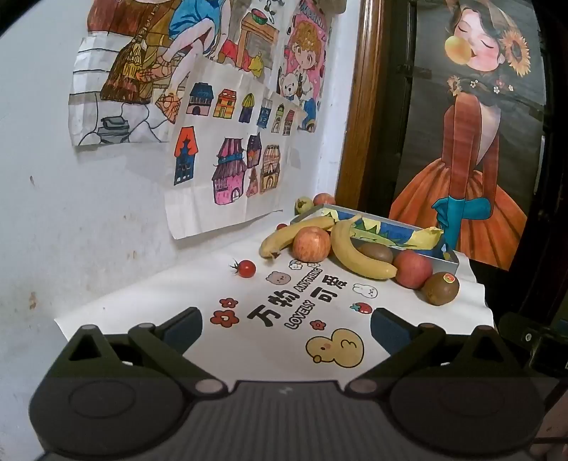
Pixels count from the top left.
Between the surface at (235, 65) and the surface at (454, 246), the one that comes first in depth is the surface at (235, 65).
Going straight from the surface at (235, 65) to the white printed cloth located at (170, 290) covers 14 inches.
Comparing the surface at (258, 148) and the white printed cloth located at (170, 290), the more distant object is the surface at (258, 148).
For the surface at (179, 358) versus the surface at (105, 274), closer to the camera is the surface at (179, 358).
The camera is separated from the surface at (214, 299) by 12 inches.
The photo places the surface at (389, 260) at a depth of 17 inches.
